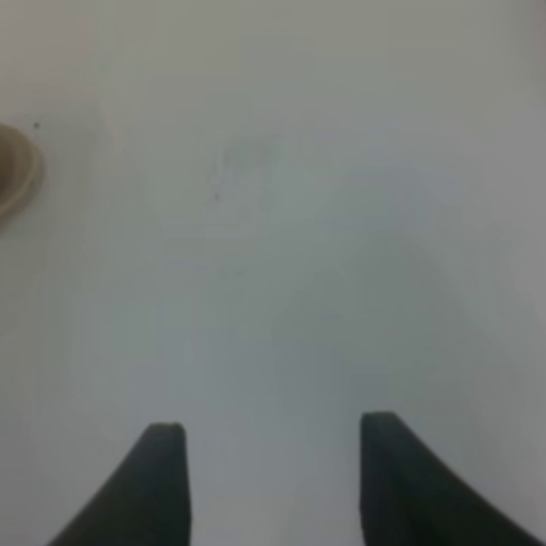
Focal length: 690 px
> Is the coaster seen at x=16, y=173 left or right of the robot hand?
Left.
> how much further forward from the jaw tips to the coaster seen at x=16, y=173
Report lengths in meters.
Approximately 0.413 meters.
